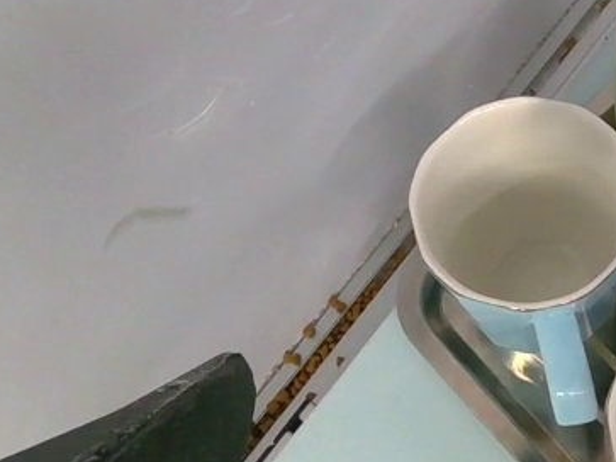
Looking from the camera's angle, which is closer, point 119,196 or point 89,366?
point 119,196

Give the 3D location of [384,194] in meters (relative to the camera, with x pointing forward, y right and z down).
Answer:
(0.415, 0.044, -0.021)

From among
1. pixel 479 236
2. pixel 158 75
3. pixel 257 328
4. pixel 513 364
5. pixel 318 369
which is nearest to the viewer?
pixel 158 75

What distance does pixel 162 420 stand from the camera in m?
0.112

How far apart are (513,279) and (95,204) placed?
0.597 feet

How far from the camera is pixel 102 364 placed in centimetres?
32.4

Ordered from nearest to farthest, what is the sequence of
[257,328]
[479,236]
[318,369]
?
[479,236] < [257,328] < [318,369]

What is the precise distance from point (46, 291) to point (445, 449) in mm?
182

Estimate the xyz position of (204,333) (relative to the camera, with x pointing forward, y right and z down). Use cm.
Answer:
(36.4, -4.7, 4.9)

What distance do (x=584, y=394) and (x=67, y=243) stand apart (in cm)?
18.5

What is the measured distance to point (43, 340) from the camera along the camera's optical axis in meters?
0.292

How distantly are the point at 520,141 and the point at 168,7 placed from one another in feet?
0.429

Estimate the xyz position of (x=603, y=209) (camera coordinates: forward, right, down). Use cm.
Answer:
(26.9, 11.4, -0.9)

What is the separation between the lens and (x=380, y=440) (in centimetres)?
34.7

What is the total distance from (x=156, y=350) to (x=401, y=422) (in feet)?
0.383

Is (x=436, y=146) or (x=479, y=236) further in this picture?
(x=479, y=236)

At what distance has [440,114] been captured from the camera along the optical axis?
410 mm

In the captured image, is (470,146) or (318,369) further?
(318,369)

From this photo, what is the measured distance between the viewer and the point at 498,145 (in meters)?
0.276

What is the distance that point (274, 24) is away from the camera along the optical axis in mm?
286

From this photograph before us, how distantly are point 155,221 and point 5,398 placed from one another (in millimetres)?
85

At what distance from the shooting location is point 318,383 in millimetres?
391

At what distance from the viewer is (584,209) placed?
285 millimetres
